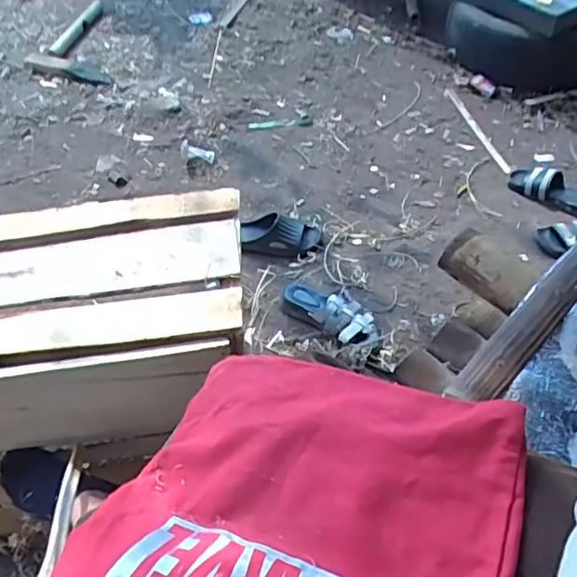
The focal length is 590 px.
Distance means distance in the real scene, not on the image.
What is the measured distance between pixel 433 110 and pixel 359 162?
1.195 ft

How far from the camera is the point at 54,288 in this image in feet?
2.59

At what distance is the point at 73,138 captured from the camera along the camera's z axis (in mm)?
1690

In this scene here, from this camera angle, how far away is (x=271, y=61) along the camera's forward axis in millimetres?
1993

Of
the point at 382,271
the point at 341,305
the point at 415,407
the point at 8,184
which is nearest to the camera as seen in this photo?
the point at 415,407

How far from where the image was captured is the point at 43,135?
1.71 metres

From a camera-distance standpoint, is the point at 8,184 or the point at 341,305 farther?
the point at 8,184

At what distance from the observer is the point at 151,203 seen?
88.0 centimetres

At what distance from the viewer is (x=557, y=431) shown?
57.1 centimetres

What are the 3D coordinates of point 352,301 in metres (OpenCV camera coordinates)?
(0.135, 0.029, 1.251)

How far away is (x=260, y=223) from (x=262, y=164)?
26.2 centimetres

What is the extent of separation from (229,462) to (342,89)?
1.65 metres

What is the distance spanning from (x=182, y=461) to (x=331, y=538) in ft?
0.48

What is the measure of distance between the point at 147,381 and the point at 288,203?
905 millimetres

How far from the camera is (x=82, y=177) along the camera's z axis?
5.230ft

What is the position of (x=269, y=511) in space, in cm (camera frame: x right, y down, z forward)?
(-1.5, 17.2, 45.7)

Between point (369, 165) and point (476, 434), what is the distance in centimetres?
131.8

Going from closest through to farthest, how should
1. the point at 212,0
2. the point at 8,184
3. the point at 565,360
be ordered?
the point at 565,360, the point at 8,184, the point at 212,0

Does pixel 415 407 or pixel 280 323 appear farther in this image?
pixel 280 323

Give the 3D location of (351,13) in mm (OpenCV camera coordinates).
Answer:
(230, -1007, 2162)

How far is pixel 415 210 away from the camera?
1577 millimetres

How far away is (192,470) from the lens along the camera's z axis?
49.8cm

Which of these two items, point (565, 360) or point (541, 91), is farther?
point (541, 91)
